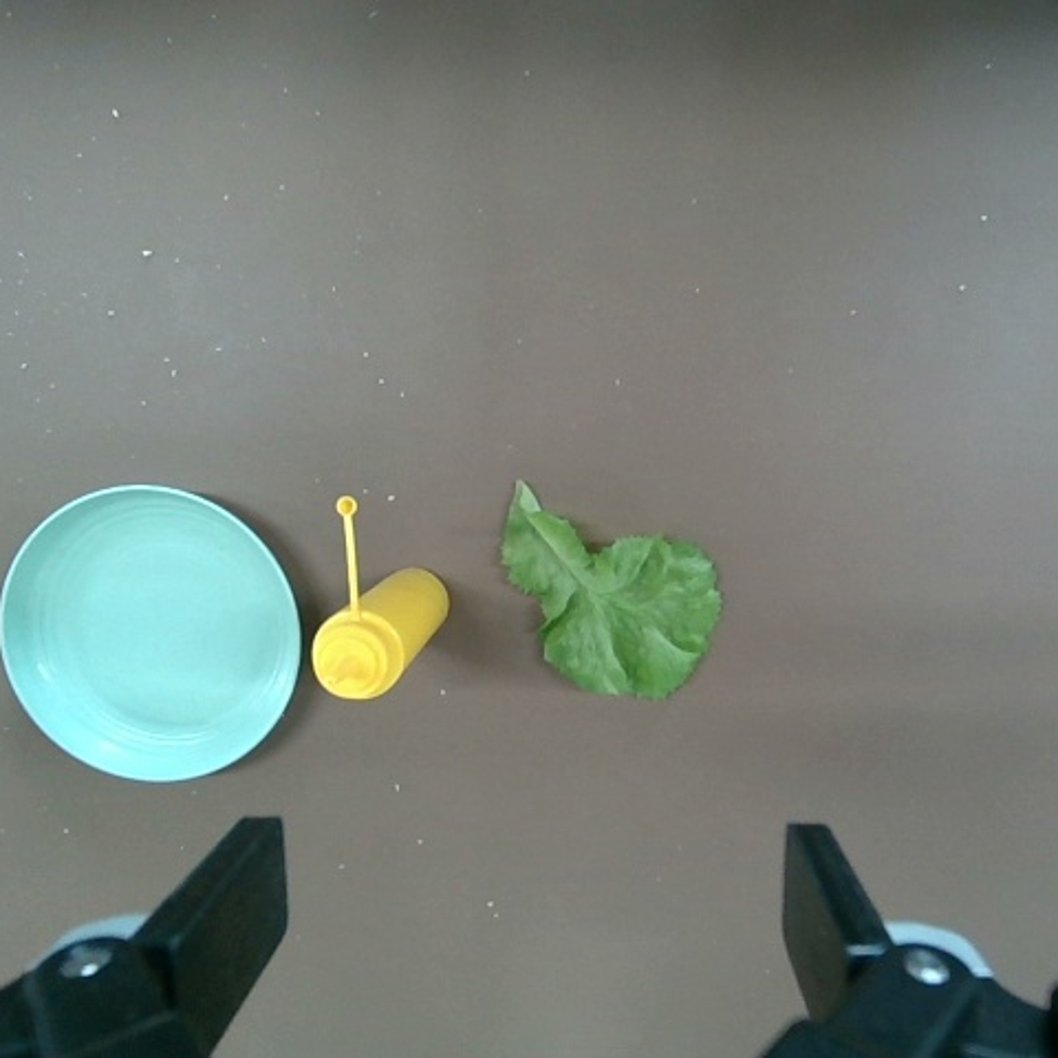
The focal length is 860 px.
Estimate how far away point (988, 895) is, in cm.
60.1
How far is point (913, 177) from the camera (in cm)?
54.6
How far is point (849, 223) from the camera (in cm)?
54.9
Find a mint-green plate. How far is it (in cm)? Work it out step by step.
Pixel: (148, 616)
Edge pixels: (12, 564), (288, 702)
Size in pixels = √((288 − 12)² + (702 − 564)²) = 309 px
Actual size ≈ 19.8 cm
Distance from the camera = focal length × actual size ÷ size in pixels = 860 × 19.8 ÷ 309 = 55.1 cm
